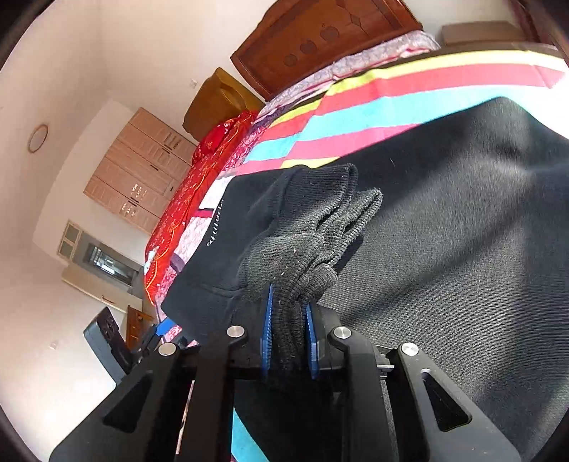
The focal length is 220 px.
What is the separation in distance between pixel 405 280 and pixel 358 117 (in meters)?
0.23

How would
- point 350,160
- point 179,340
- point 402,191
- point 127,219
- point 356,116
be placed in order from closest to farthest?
point 402,191
point 350,160
point 179,340
point 356,116
point 127,219

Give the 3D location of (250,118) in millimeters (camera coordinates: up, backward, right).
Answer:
(1109, -1966, -331)

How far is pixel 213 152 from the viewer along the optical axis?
211.8cm

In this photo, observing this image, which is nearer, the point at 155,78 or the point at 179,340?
the point at 179,340

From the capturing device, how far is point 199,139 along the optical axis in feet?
10.21

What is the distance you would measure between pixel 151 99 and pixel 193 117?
996 millimetres

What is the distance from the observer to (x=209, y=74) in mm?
1838

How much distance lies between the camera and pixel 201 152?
2.64 m

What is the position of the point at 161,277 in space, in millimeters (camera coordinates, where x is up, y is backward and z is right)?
(-341, -1447, -924)

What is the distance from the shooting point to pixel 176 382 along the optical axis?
56 millimetres

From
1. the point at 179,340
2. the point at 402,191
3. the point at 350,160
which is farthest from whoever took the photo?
the point at 179,340

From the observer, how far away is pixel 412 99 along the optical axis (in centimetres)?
19.7

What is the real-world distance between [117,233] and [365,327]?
4669 millimetres

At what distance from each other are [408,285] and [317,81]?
1456 millimetres

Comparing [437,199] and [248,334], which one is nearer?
[248,334]

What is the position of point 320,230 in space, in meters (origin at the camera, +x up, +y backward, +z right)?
(0.000, -0.128, 0.021)

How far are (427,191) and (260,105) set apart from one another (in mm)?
2311

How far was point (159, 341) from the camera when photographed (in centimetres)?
26.6

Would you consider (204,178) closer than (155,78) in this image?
Yes

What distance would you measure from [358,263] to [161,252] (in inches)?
73.17

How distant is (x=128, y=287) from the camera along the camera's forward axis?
4.05 meters

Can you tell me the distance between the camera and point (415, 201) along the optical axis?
0.14 metres
